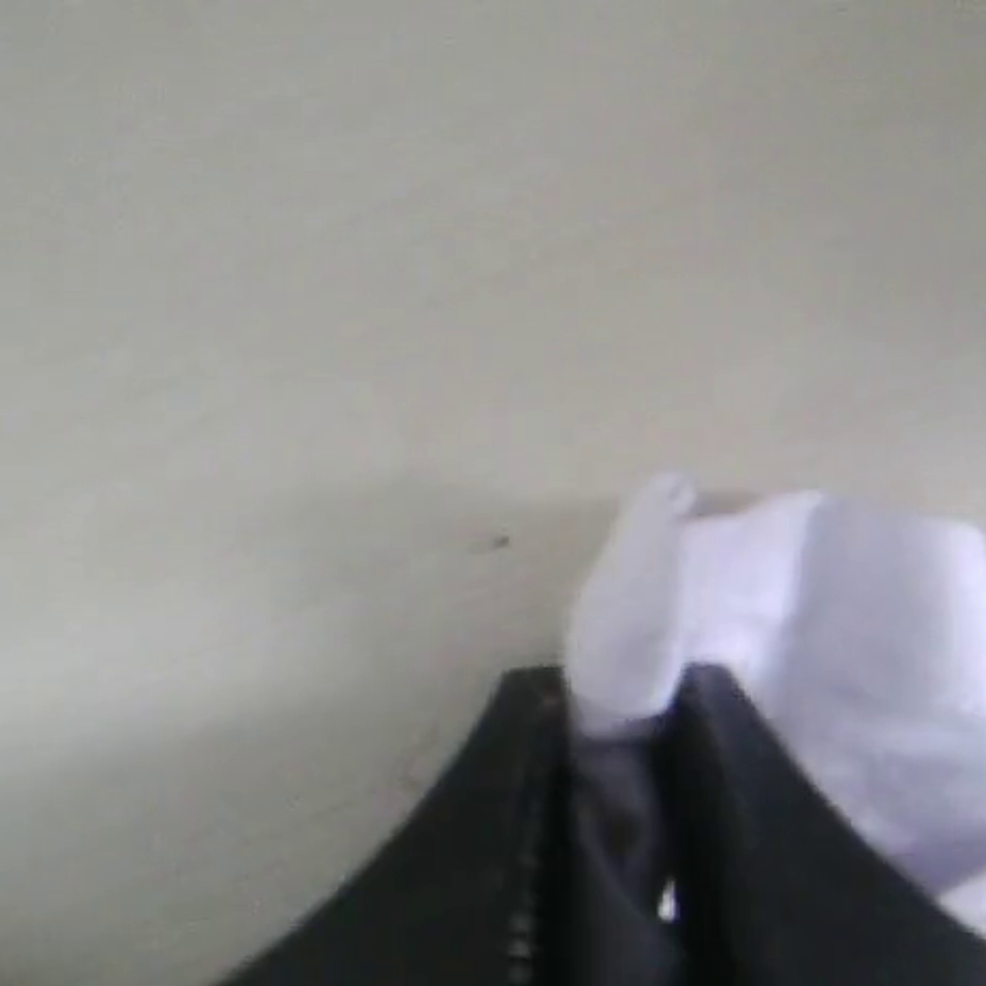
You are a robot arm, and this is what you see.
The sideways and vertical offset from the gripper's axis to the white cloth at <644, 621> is 0.003m right and 0.009m up.
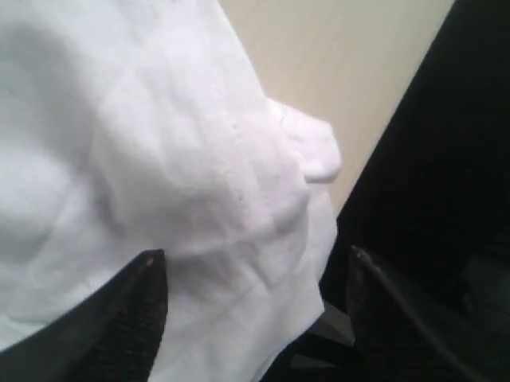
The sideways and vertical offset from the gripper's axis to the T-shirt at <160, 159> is 0.032m left and 0.031m up.
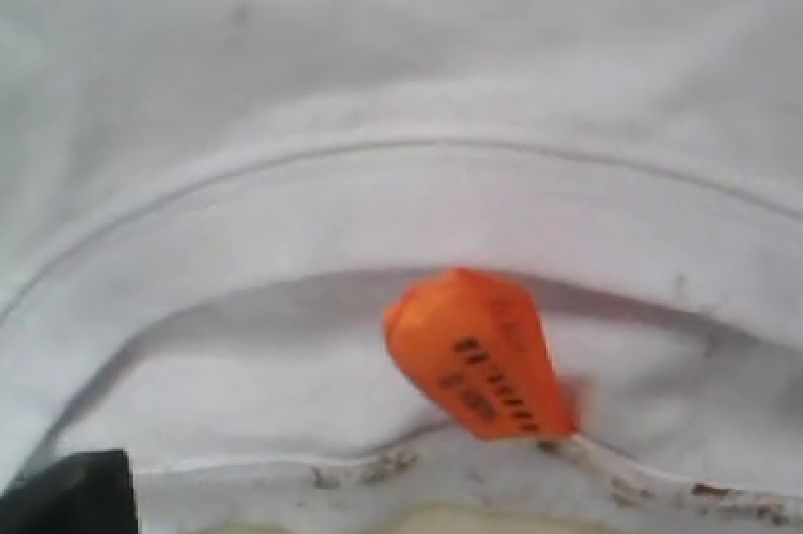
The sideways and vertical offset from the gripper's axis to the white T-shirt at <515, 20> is 0.001m left and 0.054m up.
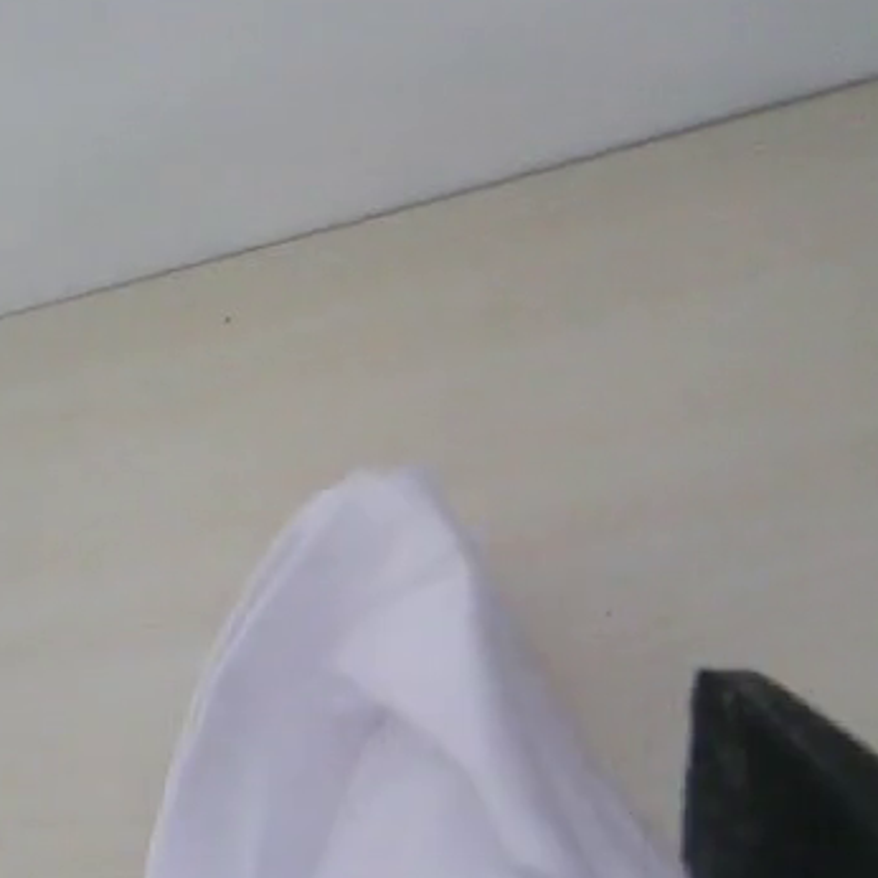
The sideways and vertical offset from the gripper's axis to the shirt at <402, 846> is 0.014m right and 0.084m down.
